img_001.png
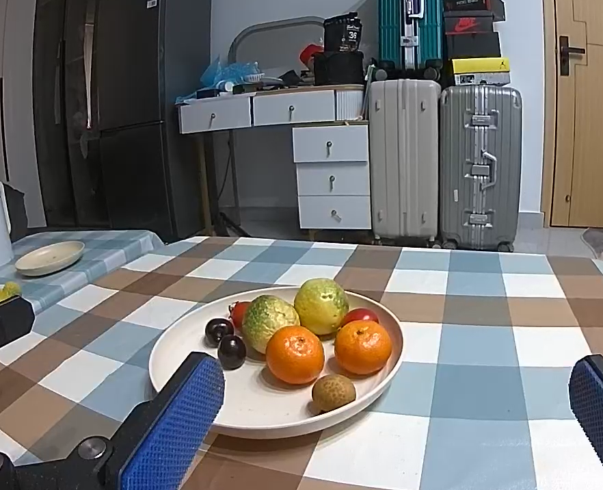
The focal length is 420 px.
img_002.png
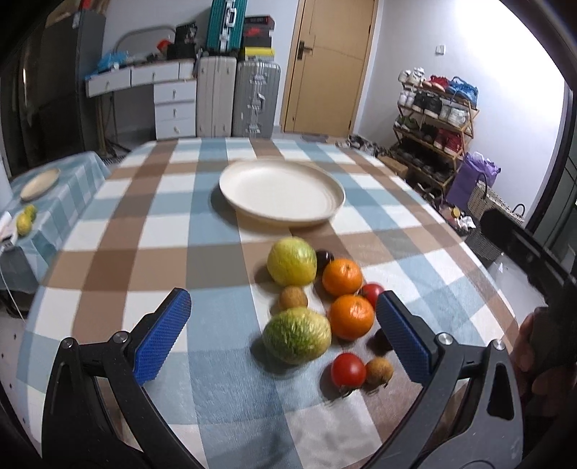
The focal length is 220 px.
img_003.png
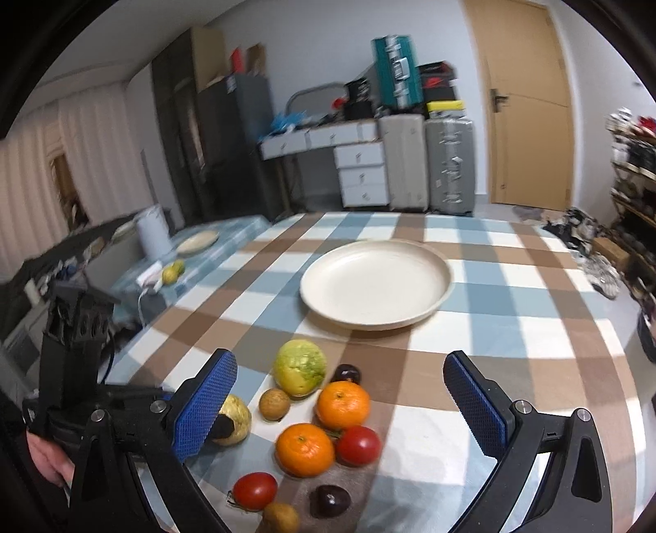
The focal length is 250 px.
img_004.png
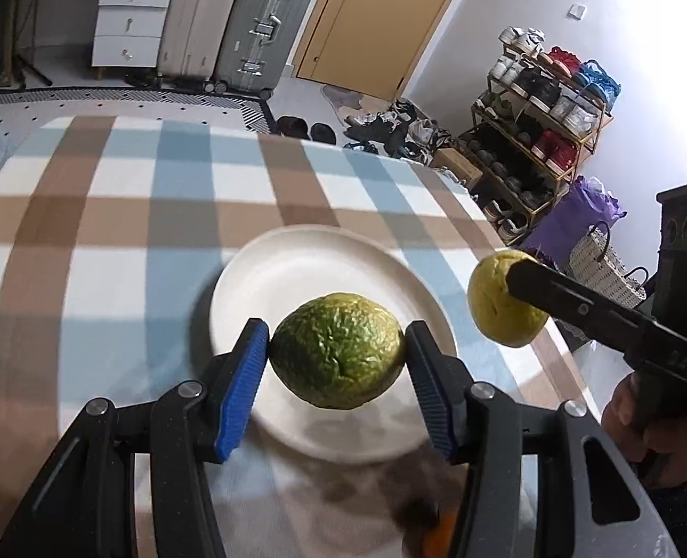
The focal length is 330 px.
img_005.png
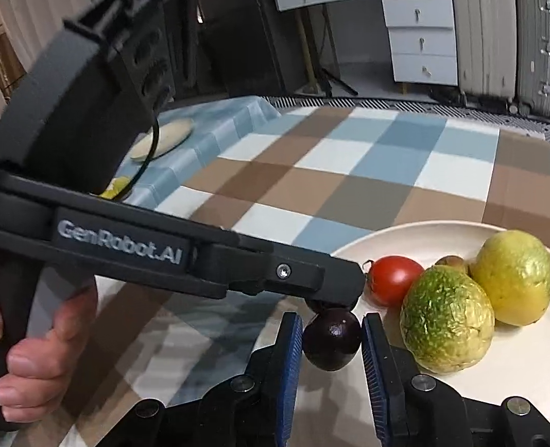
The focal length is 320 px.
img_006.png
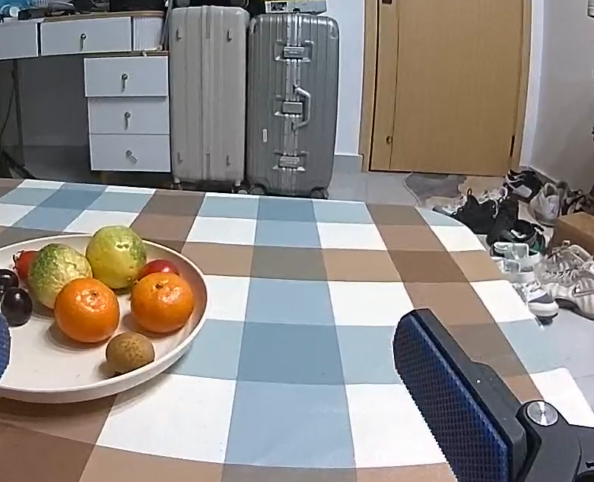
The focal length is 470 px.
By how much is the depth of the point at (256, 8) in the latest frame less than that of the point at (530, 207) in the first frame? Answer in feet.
1.2 ft

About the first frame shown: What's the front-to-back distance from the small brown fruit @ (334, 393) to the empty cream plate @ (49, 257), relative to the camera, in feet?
2.1 ft

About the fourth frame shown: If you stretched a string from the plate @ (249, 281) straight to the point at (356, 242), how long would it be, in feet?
0.4 ft

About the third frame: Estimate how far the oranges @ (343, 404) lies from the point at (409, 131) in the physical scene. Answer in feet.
5.7 ft

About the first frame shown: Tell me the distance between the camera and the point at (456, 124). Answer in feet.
5.2 ft

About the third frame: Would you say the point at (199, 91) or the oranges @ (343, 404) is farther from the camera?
The point at (199, 91)

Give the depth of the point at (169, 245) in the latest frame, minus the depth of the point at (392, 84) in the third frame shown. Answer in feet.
-2.8 ft

